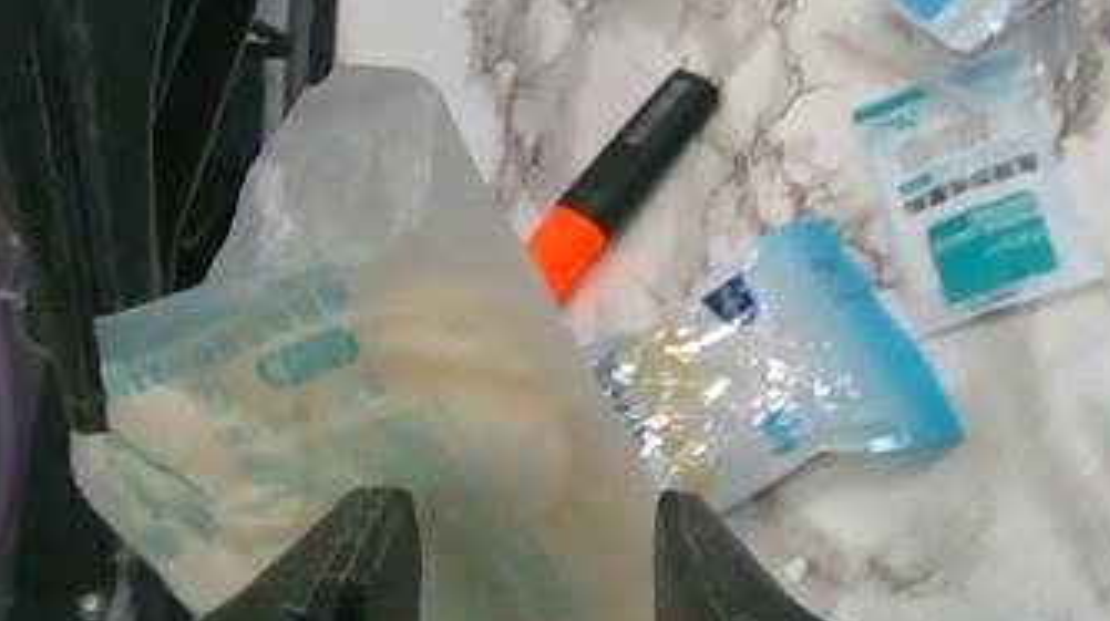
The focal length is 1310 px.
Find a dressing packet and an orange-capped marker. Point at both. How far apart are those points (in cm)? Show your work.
Dressing packet: at (982, 210), depth ≈ 42.1 cm
Orange-capped marker: at (596, 207), depth ≈ 48.0 cm
Offset across the image ≈ 12.4 cm
Depth offset = 48.0 − 42.1 = 5.9 cm
Total distance = √(offset across the image² + depth offset²) = √(12.4² + 5.9²) = 13.7 cm
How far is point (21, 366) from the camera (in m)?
0.607
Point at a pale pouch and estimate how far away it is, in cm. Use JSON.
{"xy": [377, 340], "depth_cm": 13.8}
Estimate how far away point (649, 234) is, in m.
0.484
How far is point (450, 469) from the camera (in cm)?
14.3
